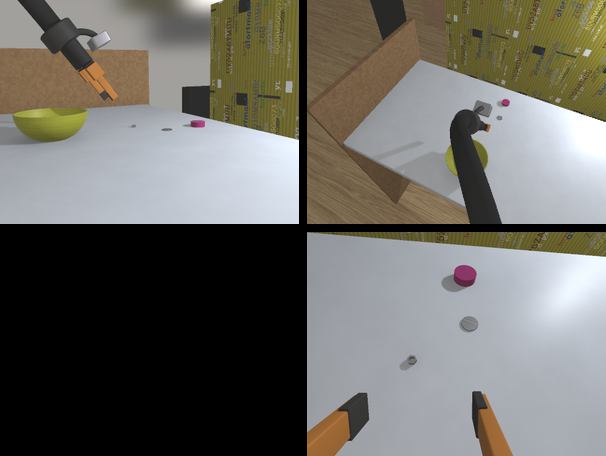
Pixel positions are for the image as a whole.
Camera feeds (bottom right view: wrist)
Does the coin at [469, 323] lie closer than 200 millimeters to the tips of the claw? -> yes
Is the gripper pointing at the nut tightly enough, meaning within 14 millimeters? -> no
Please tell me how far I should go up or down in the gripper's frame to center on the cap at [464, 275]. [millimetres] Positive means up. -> 117
